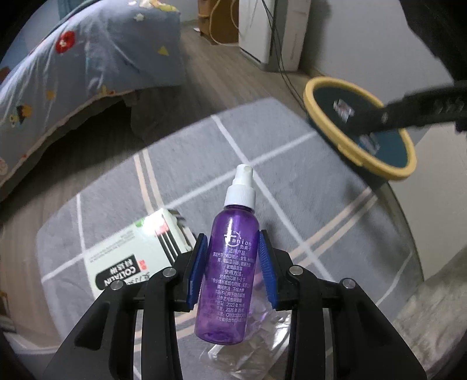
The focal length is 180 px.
gripper opening for the purple spray bottle	2.9 centimetres
